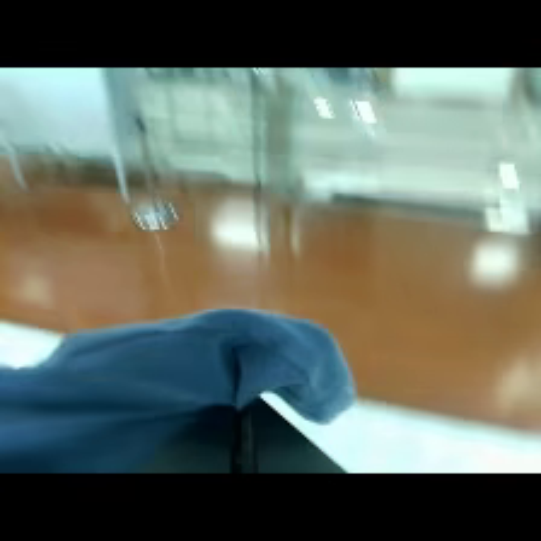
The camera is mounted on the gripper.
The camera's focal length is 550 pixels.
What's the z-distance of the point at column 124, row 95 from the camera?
Seen from the camera, the point at column 124, row 95 lies at a depth of 106.6 cm.
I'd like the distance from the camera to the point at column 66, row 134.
Looking through the camera, the point at column 66, row 134 is about 112.9 cm away.
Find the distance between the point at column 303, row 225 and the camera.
The point at column 303, row 225 sits 118.9 cm from the camera.
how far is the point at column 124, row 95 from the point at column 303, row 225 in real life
Measured point to point, the point at column 303, row 225 and the point at column 124, row 95 are 44.6 cm apart.
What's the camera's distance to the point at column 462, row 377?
In this image, the depth of the point at column 462, row 377 is roughly 94.6 cm.
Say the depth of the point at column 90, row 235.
The z-distance from the camera to the point at column 90, row 235 is 126.0 cm.
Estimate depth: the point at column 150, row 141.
In camera coordinates, the point at column 150, row 141 has a depth of 112.4 cm.
